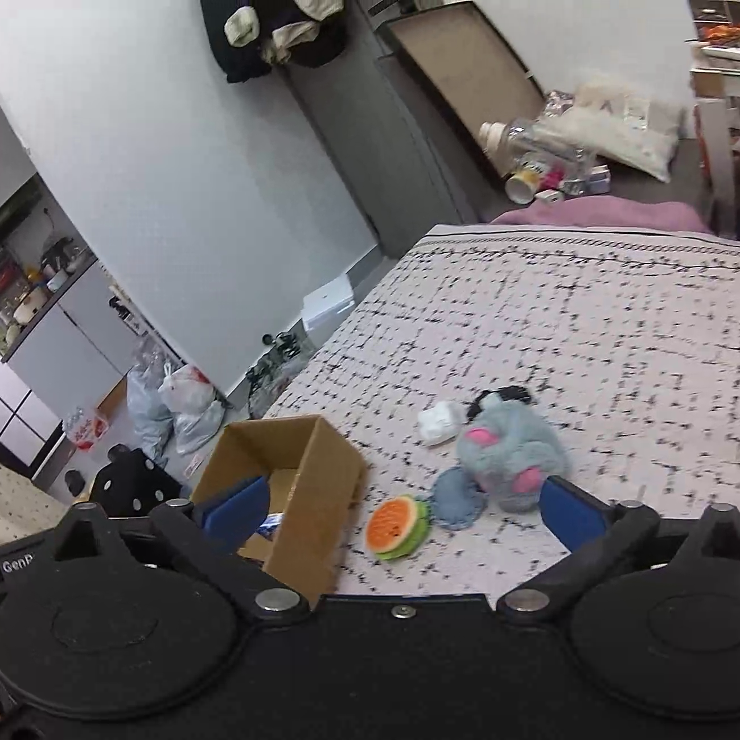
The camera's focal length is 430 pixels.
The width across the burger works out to 5.8 centimetres.
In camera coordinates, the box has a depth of 35.2 centimetres.
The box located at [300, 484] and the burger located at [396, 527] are 9.1 centimetres apart.
